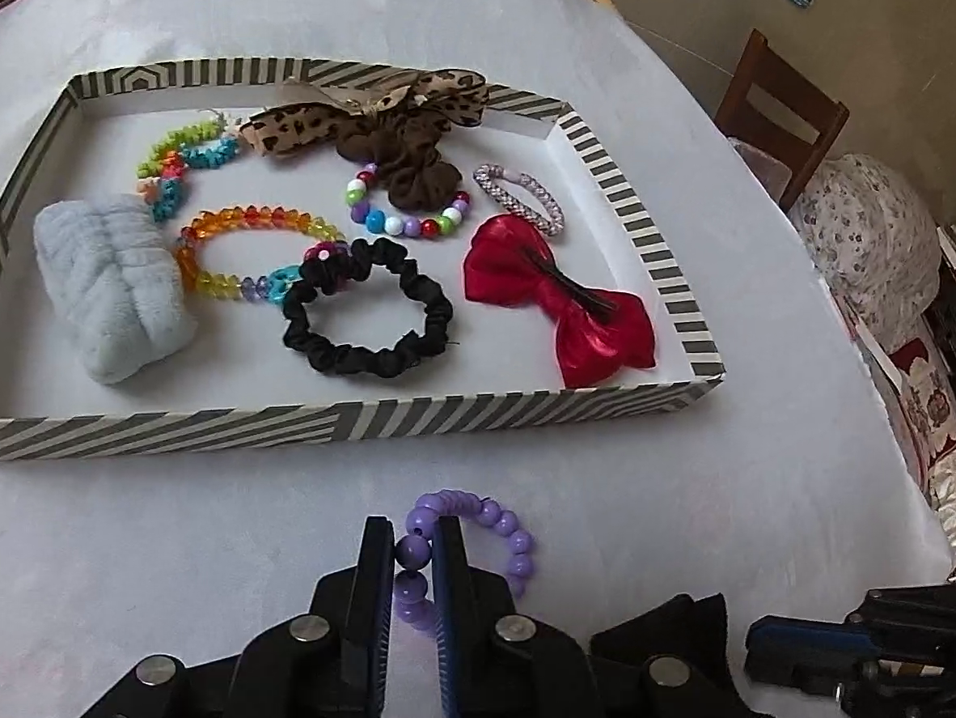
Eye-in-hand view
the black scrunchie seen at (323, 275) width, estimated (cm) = 6.9
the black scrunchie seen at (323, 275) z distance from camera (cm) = 19.1
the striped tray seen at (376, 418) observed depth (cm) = 16.2
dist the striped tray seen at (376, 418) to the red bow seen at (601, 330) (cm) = 12.4
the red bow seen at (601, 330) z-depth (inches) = 8.8
